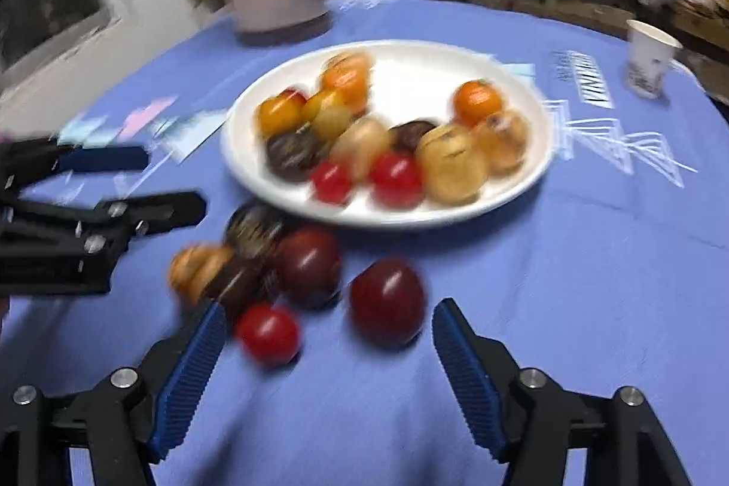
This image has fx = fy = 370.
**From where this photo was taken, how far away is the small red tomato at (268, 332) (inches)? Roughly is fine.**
Approximately 6 inches

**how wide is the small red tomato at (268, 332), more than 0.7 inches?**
Yes

